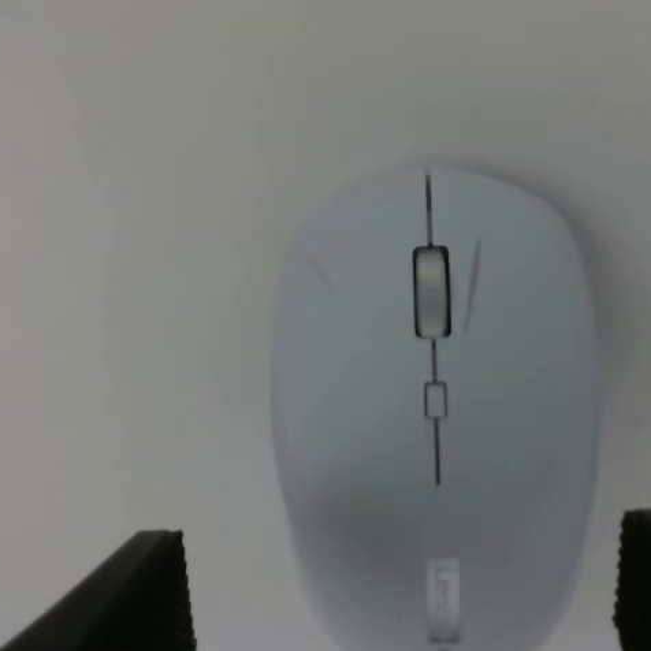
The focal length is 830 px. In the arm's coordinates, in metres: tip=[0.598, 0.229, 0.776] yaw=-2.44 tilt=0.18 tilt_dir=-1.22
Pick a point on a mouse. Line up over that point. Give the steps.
Mouse: pixel (434, 410)
Going straight down, the gripper lands at: (415, 488)
Error right in the image ≈ 0.003 m
Error up in the image ≈ 0.013 m
Image right, in the arm's axes = (cos(yaw), sin(yaw)) = (cos(-2.44), sin(-2.44)) = (-0.764, -0.645)
Image up, in the arm's axes = (-sin(yaw), cos(yaw)) = (0.645, -0.764)
Move = error right · image right + error up · image up = 0.003 · (-0.764, -0.645) + 0.013 · (0.645, -0.764) = (0.006, -0.012) m
Target = tip + move = (0.598, 0.229) + (0.006, -0.012) = (0.604, 0.217) m
Distance to move = √(0.006² + (-0.012)²) = 0.013 m
Lined up already (within 0.02 m)? 0.013 < 0.02, so yes
